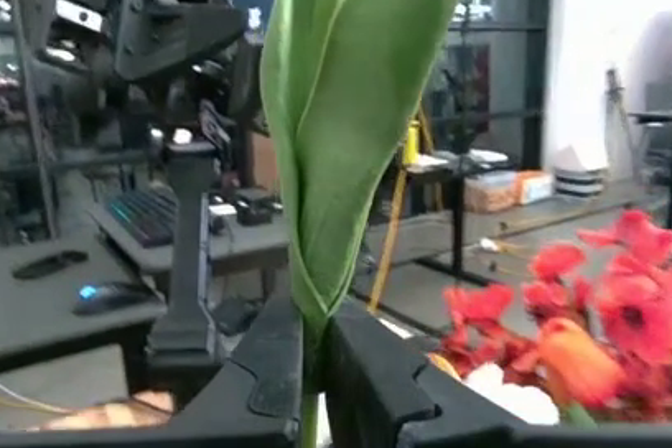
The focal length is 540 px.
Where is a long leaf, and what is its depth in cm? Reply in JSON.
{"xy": [401, 0], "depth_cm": 8.8}
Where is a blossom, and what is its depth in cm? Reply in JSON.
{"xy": [583, 371], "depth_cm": 24.1}
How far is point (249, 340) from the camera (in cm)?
8.3
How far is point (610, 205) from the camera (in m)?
4.63
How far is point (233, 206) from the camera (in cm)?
122.9
